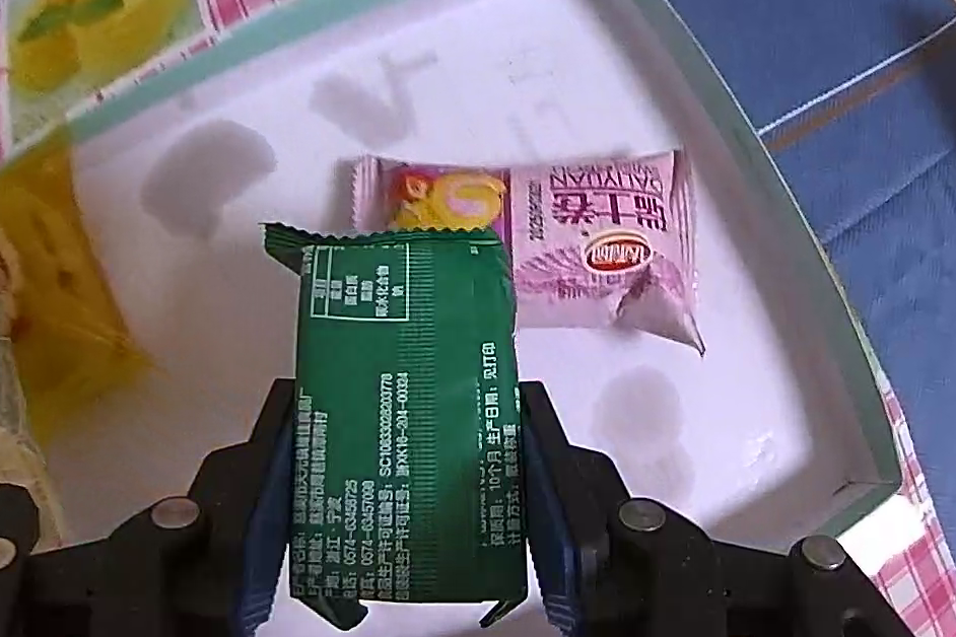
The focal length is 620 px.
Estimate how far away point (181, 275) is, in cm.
21.8
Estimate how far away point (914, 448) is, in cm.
15.6
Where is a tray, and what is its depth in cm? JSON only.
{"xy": [533, 46], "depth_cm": 22.6}
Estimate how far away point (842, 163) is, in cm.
19.3
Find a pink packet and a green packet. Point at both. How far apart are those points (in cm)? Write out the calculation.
Pink packet: pixel (601, 237), depth ≈ 15.9 cm
Green packet: pixel (409, 494), depth ≈ 9.8 cm
Gap in the image plane ≈ 6.7 cm
Depth gap = 15.9 - 9.8 = 6.1 cm
Total distance = √(gap in the image plane² + depth gap²) = √(6.7² + 6.1²) = 9.1 cm
